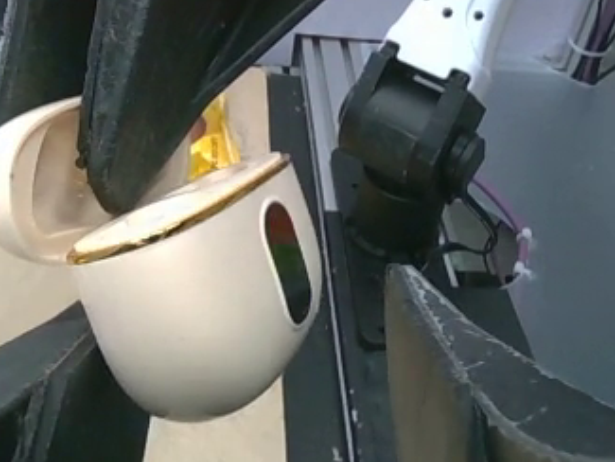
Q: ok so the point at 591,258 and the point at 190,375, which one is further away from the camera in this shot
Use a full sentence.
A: Out of the point at 591,258 and the point at 190,375, the one further from the camera is the point at 591,258.
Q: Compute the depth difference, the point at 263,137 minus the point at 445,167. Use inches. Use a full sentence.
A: From the viewpoint, the point at 263,137 is farther than the point at 445,167 by approximately 7.6 in.
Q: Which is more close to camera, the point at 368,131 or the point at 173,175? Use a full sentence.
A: Between the point at 368,131 and the point at 173,175, the one closer to the camera is the point at 173,175.
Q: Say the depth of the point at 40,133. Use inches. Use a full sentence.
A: Seen from the camera, the point at 40,133 lies at a depth of 4.0 in.
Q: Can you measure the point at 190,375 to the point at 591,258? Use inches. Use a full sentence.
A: The 3D distance between the point at 190,375 and the point at 591,258 comes to 20.5 in.
